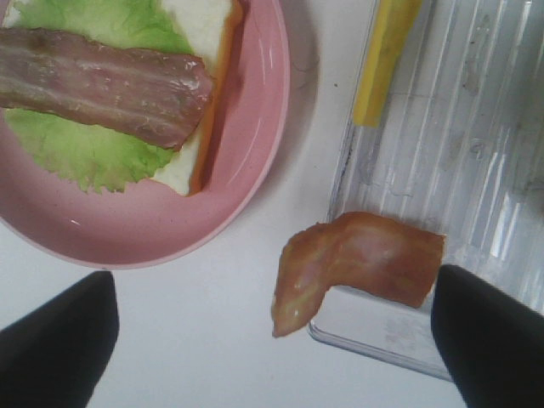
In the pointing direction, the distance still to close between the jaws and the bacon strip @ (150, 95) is 0.125 metres.
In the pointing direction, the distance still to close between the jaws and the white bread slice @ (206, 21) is 0.136 metres.
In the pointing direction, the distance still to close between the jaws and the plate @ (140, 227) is 0.130 metres.
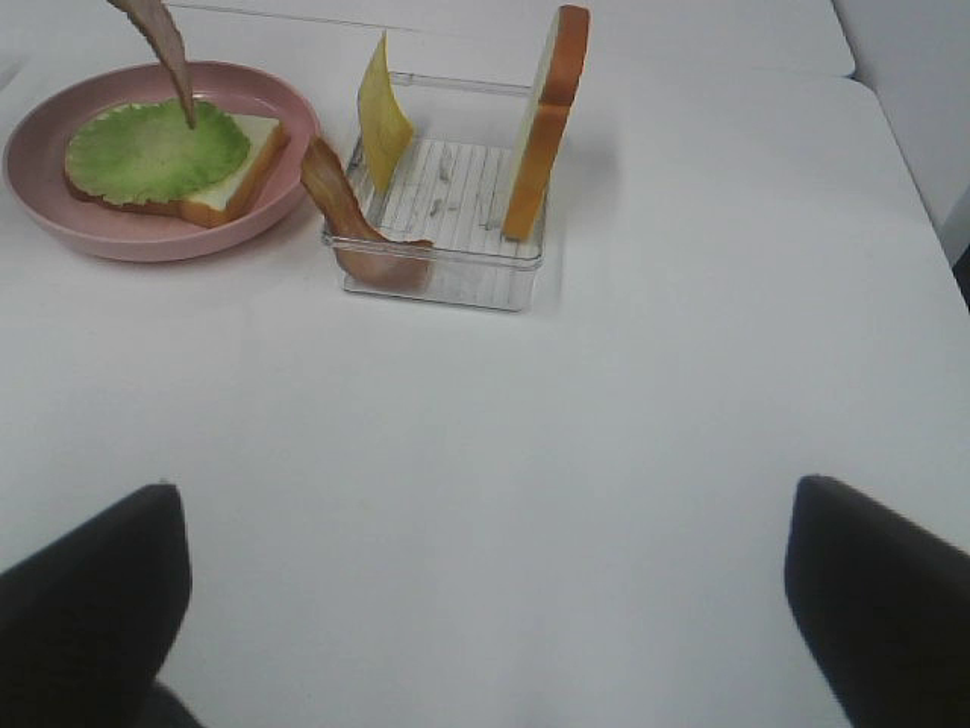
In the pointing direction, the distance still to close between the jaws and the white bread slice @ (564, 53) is 0.346 metres.
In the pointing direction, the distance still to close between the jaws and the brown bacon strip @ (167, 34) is 0.399 metres.
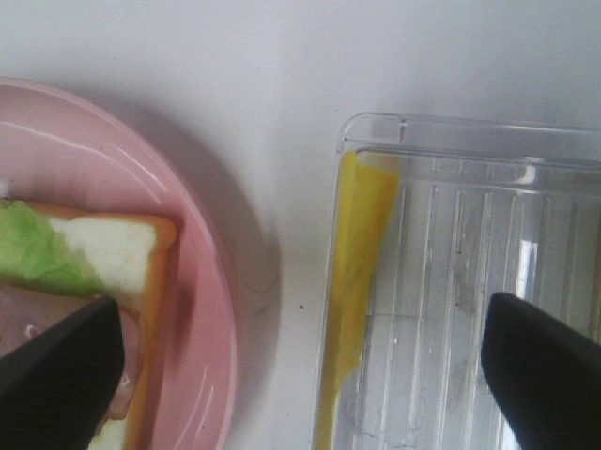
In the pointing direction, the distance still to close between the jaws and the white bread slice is 0.071 metres.
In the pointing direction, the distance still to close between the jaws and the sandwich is 0.070 metres.
